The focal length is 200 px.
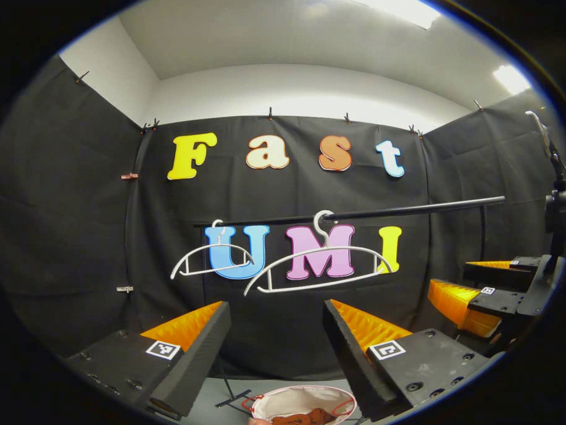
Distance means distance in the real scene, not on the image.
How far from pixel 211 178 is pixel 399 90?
6.763 feet

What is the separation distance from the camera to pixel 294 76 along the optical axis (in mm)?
1461

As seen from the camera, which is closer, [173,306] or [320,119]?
[173,306]

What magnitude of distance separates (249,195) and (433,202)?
114.1cm

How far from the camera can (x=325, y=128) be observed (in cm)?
115.0

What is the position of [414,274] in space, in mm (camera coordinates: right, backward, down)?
(807, -954, 427)

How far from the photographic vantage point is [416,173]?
1.066 m

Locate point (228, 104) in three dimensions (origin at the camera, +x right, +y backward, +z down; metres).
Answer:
(-0.465, -1.417, -1.064)

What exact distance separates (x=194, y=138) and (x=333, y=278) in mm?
1219

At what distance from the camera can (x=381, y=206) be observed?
40.56 inches

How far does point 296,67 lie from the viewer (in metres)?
1.523

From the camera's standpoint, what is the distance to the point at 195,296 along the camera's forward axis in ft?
2.880

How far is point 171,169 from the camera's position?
39.64 inches

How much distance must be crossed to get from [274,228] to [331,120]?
0.903 metres

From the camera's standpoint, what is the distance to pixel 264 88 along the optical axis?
144.5 cm

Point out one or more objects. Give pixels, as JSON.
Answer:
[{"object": "black rail", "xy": [412, 209]}, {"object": "rust-coloured garment", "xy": [305, 419]}, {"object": "dark stand", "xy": [484, 225]}, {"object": "white laundry hamper", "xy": [277, 399]}]

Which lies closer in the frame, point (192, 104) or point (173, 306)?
point (173, 306)

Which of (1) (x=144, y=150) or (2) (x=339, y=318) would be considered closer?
(2) (x=339, y=318)
